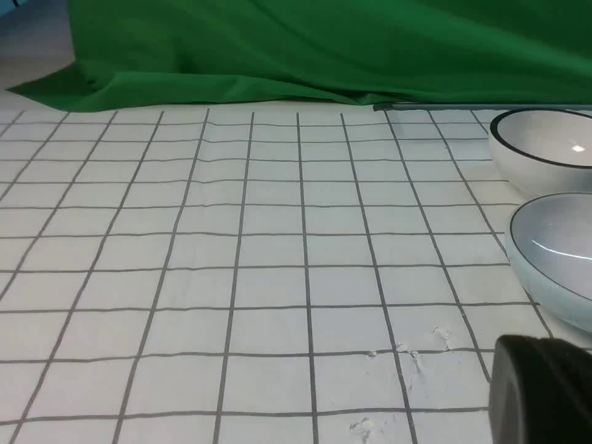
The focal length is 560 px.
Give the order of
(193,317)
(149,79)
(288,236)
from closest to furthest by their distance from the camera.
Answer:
1. (193,317)
2. (288,236)
3. (149,79)

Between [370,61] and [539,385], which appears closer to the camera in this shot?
[539,385]

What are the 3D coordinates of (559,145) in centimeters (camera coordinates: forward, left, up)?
(47.1, -22.7, 6.6)

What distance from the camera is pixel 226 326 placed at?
0.330 metres

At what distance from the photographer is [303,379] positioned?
0.974 feet

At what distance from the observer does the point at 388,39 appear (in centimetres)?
59.5

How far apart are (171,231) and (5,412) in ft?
0.540

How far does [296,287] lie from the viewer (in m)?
0.360

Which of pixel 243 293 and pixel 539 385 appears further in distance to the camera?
pixel 243 293

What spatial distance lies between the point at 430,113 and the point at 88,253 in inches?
14.99

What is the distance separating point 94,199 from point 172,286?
0.130 meters

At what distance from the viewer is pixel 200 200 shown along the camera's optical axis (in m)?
0.446

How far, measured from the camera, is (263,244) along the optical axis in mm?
398

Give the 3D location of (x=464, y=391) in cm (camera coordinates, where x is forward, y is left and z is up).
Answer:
(28.9, -8.9, -9.0)

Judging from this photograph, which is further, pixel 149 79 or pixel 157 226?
pixel 149 79

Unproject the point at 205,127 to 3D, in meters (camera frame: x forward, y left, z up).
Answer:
(0.559, 0.089, 0.094)

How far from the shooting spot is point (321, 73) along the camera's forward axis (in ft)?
2.010

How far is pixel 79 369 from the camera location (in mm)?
304

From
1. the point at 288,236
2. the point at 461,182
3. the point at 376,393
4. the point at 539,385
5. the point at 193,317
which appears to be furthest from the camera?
the point at 461,182

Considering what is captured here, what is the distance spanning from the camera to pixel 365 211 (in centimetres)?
43.7

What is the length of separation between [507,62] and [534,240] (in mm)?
295

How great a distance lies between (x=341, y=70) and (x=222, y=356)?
1.298 ft

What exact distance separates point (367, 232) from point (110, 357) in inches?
7.73
